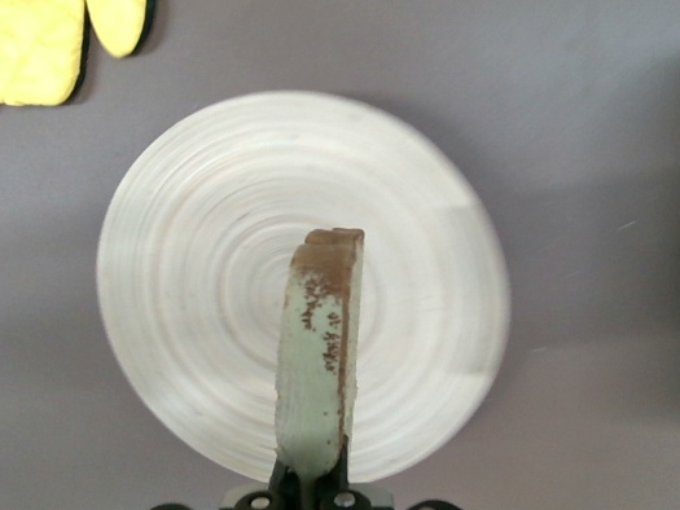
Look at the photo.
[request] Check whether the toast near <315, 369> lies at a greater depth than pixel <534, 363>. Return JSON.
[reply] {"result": false}
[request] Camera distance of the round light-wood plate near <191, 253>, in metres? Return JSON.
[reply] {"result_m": 0.387}
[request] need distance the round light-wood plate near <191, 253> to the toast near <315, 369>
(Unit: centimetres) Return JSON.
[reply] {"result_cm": 28.7}
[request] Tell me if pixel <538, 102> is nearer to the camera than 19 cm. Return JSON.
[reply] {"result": false}
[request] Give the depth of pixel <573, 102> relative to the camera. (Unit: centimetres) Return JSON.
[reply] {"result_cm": 33.6}
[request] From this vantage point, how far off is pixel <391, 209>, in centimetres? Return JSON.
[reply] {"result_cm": 34.8}
